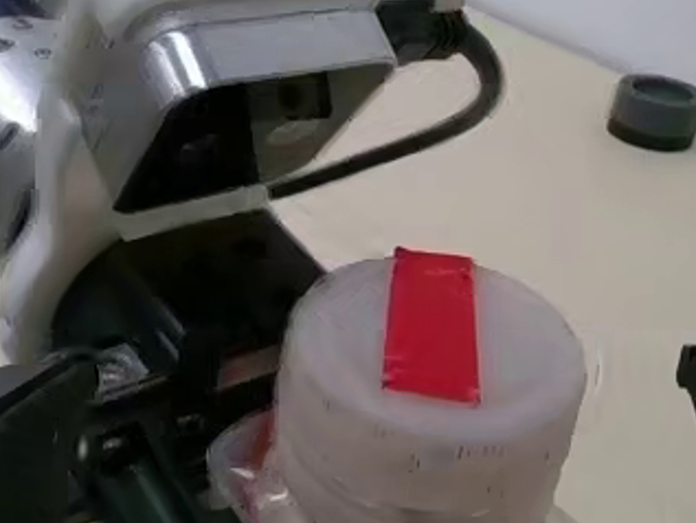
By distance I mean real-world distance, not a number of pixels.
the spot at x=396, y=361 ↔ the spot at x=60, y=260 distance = 8.1 cm
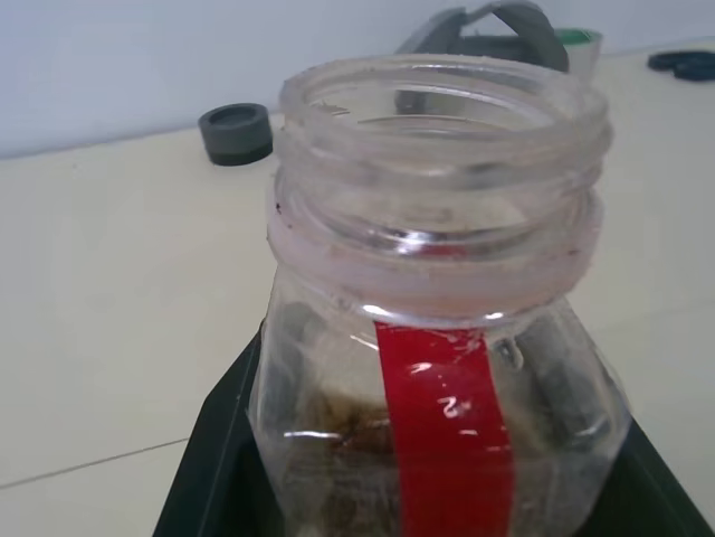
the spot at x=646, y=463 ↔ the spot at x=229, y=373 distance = 6.7 cm
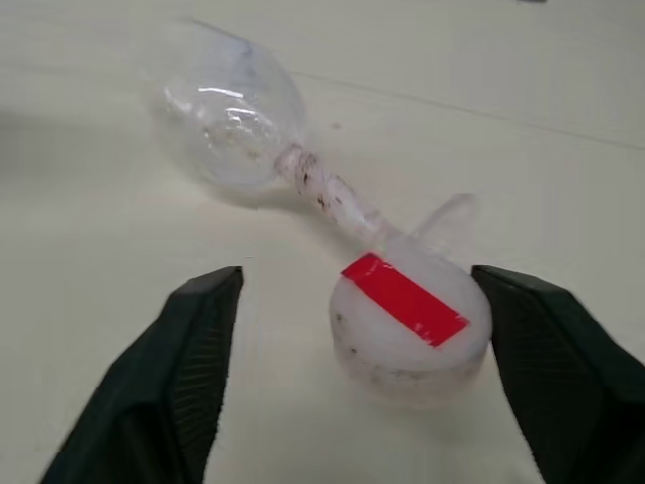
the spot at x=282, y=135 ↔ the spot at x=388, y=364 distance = 12.9 cm
